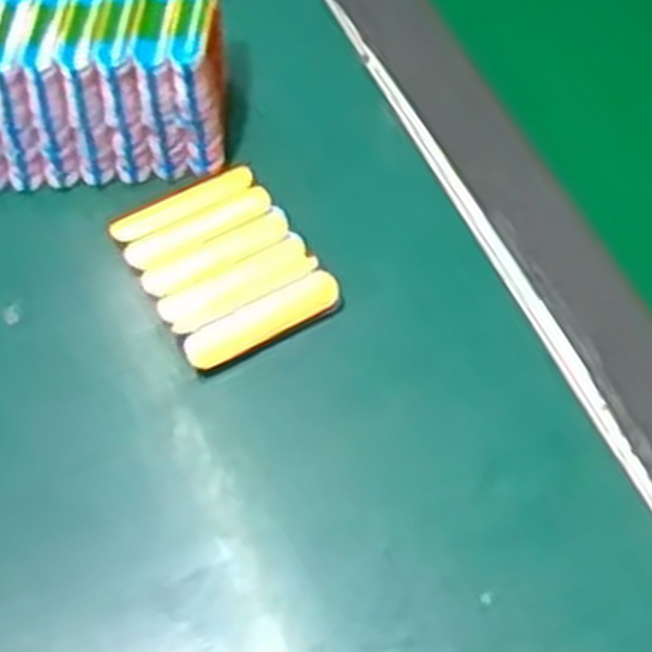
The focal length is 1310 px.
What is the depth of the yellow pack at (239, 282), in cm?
52.4
